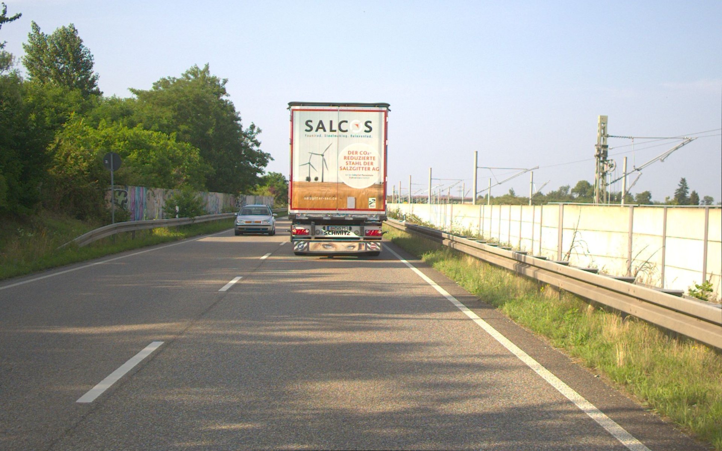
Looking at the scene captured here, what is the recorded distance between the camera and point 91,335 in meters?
14.5

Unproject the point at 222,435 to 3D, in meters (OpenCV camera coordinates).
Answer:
(-0.89, 1.40, 8.46)

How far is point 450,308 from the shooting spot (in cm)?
1846

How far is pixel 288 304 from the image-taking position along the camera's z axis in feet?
61.7

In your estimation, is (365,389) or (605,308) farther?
(605,308)

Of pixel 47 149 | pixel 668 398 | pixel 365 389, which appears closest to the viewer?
pixel 668 398

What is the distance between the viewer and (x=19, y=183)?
3822 cm

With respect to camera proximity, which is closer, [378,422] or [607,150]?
[378,422]

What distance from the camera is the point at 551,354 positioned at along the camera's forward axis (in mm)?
13049

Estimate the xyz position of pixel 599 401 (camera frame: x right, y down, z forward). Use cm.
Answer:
(187, 139, 999)

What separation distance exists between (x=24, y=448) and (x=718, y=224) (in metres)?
34.7

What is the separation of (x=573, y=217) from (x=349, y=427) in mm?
46670

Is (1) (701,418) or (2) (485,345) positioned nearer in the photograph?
(1) (701,418)

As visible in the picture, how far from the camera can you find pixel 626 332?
13.1 metres

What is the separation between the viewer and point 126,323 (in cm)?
1580

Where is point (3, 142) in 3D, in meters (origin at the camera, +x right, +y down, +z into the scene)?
(-10.38, -2.27, 37.64)

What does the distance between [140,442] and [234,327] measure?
7271mm

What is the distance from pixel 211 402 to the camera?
32.0ft

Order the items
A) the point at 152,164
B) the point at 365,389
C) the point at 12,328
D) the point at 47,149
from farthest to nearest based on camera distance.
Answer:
1. the point at 152,164
2. the point at 47,149
3. the point at 12,328
4. the point at 365,389

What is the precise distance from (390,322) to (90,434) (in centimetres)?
824

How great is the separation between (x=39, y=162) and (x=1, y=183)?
6772 mm

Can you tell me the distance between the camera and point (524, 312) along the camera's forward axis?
1657 cm

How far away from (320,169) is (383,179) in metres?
1.59
